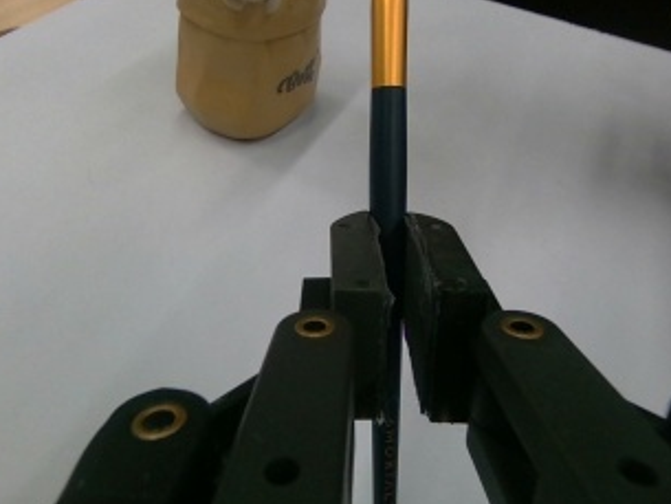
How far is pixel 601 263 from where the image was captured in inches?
9.64

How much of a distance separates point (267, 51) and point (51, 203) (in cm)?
12.8

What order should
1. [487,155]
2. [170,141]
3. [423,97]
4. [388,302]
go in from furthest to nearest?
[423,97] → [487,155] → [170,141] → [388,302]

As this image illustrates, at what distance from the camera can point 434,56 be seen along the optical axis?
0.353 meters

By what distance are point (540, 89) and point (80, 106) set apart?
30.4cm

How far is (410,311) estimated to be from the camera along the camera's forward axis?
0.291 feet

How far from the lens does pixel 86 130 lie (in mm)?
266

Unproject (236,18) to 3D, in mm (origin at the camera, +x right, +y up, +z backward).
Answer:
(-46, 108, -220)

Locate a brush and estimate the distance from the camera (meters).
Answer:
(386, 152), 0.090 meters

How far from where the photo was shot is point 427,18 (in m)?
0.388

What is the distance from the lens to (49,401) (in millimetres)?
174

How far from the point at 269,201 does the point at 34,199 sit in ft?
0.372

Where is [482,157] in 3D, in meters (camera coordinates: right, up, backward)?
(0.089, 0.057, -0.287)

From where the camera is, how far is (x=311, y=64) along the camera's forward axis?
264 millimetres

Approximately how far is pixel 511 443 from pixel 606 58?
405mm

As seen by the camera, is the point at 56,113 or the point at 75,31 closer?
the point at 56,113

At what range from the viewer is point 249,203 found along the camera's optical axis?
0.245 meters

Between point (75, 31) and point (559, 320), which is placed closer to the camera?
point (559, 320)
